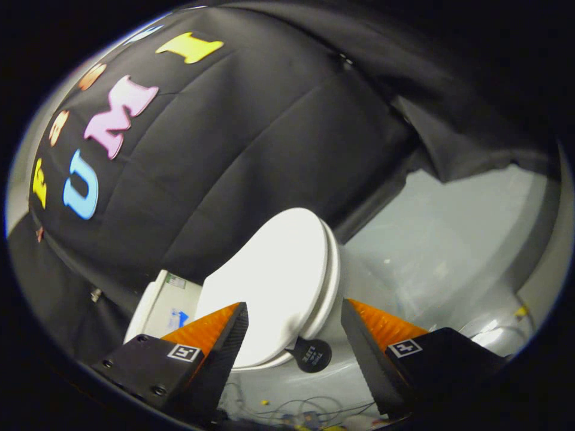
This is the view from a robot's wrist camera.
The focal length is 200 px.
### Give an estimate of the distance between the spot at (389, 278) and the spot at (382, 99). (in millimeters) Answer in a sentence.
That's roughly 776 mm.

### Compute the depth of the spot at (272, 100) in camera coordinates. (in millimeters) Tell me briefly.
Roughly 559 mm from the viewpoint.

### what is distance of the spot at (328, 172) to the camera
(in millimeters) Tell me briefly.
Around 700 mm.

